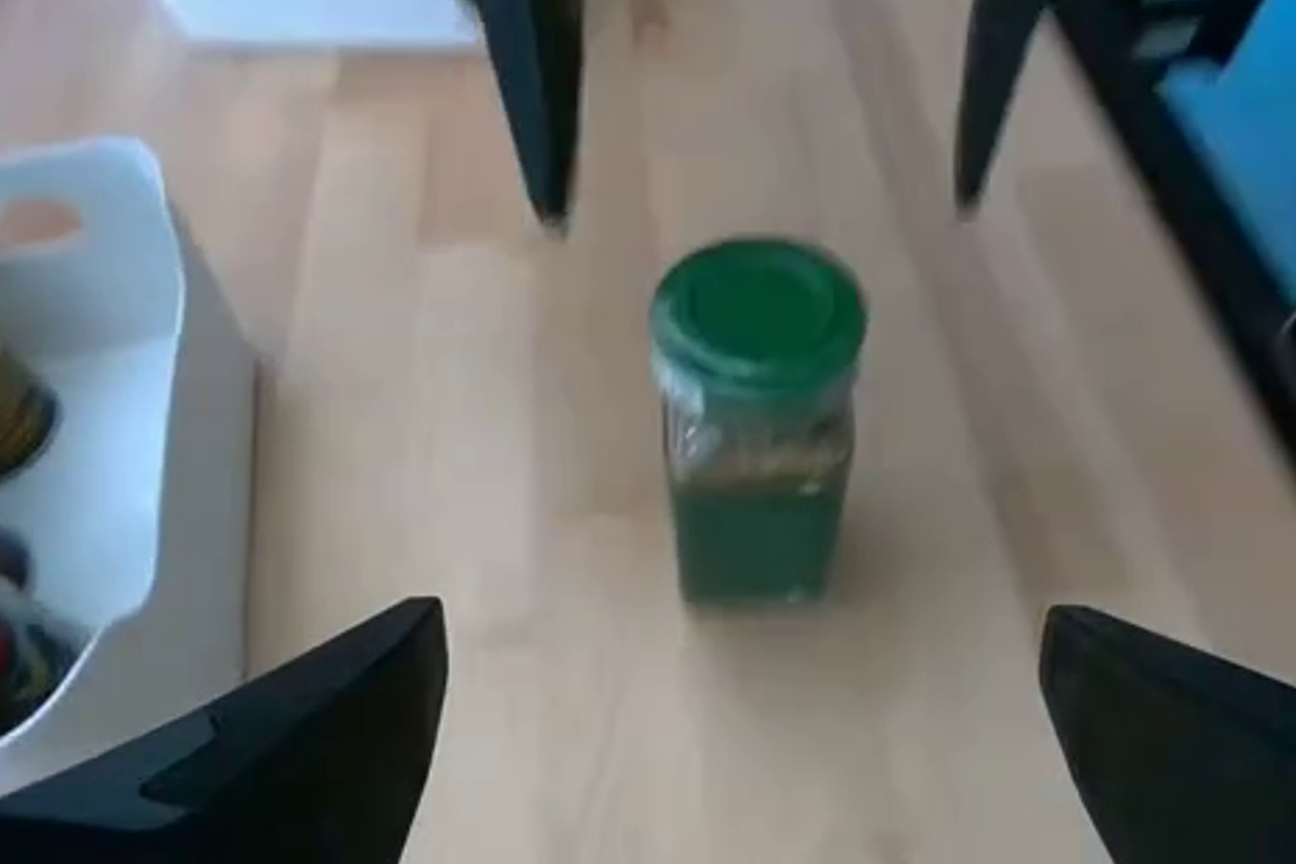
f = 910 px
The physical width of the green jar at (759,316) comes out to 0.041 metres.
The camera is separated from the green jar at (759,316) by 0.183 metres.
